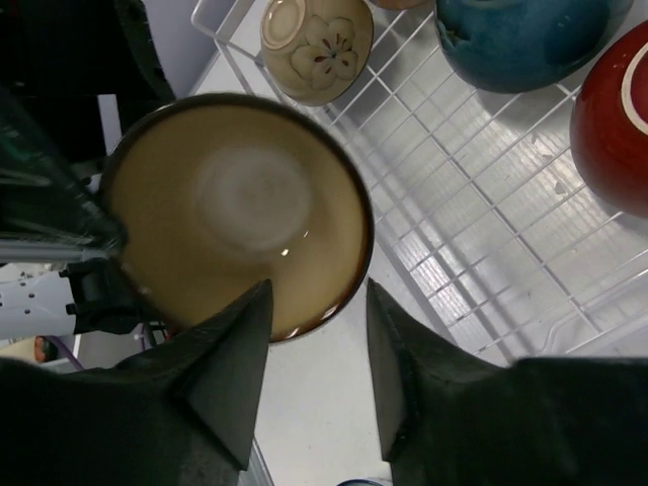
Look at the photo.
Distance of the spot at pixel (270, 355) from the lens? (Unit: inches)
18.6 inches.
Guess how far the spot at pixel (473, 235) is from the lens. (Unit: inches)
13.2 inches.
Work out how far the spot at pixel (334, 383) is from the camera's viewpoint. (Unit: inches)
16.3 inches.
What is the depth value of the spot at pixel (303, 271)? (Unit: inches)
7.3 inches.
What depth does the camera see the spot at pixel (604, 304) at? (Unit: inches)
10.9 inches.
Camera distance of the spot at pixel (628, 35)? (Unit: inches)
8.0 inches.
How far into the scene is the spot at pixel (502, 174), counting from the camera? (Unit: inches)
12.8 inches.
